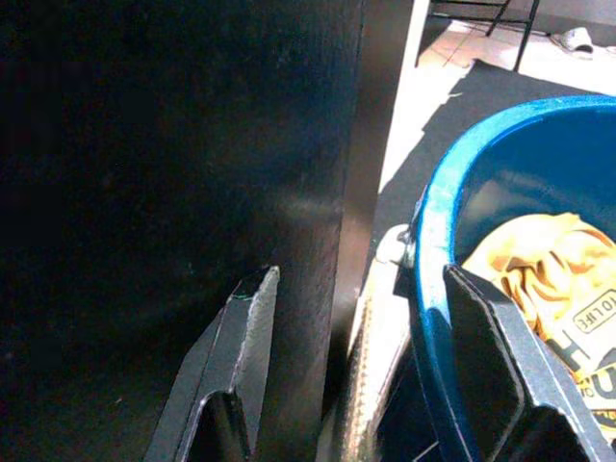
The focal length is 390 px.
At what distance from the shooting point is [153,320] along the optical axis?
0.091m

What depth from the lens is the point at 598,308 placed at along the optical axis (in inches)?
9.81

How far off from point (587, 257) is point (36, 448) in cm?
29.7

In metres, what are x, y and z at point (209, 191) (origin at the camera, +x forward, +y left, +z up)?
(0.089, 0.023, 0.010)

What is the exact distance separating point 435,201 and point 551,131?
0.423 feet

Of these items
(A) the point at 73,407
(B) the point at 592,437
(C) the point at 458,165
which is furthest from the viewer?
(C) the point at 458,165

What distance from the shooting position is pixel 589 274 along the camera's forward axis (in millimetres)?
257

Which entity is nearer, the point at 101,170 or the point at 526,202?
the point at 101,170

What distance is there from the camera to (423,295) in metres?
0.126

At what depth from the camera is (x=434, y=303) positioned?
0.123 metres

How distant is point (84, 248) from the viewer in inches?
2.80

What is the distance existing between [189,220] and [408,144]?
1.070 meters

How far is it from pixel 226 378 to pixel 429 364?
67 millimetres

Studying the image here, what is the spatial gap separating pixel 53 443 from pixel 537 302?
263mm

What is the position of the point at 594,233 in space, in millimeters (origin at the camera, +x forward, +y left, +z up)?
(261, -192, 0)

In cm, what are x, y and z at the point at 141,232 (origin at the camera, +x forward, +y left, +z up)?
(7.9, 3.4, 0.0)

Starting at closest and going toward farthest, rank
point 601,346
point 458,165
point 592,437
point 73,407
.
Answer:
point 592,437, point 73,407, point 458,165, point 601,346

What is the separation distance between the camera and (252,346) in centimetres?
8.0

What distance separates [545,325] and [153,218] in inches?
9.91

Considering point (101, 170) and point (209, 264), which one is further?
point (209, 264)

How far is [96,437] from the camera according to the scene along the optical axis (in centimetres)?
9.0

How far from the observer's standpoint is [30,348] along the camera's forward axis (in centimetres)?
7.1

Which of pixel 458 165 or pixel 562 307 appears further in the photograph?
pixel 562 307
